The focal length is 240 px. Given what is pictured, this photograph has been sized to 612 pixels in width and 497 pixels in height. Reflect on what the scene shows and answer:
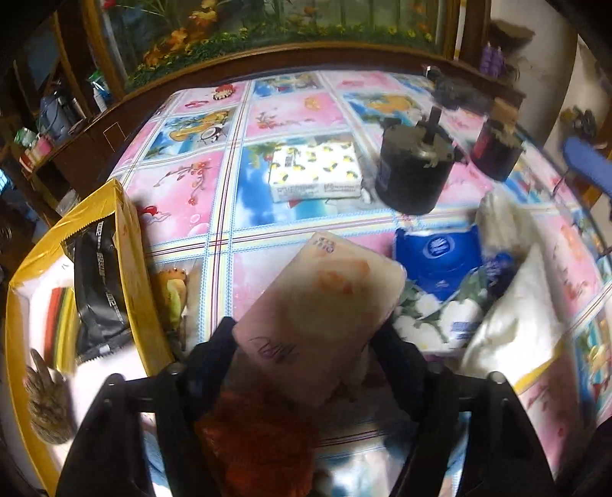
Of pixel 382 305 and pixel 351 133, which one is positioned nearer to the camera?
pixel 382 305

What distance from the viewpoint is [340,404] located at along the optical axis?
116 mm

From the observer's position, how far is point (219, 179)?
21.8cm

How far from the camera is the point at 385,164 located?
15.9 centimetres

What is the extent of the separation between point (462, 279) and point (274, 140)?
238mm

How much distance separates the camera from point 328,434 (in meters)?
0.106

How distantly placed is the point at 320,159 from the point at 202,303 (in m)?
0.145

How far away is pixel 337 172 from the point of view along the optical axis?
0.571 feet

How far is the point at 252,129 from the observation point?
10.58 inches

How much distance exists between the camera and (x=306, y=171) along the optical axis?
0.178 m

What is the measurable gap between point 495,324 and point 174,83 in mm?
1364

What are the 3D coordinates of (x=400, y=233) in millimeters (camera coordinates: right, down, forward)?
(59, -15, 137)

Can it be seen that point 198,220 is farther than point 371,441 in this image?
Yes

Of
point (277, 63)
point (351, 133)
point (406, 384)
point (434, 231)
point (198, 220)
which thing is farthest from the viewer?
point (277, 63)

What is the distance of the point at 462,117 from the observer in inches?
11.53

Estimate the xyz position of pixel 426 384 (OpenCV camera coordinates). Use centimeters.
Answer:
(4.2, 4.4, 6.5)

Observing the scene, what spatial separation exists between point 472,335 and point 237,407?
0.123m

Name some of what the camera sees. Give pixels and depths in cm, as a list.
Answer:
- floral white pack [432,317]: 10.8 cm
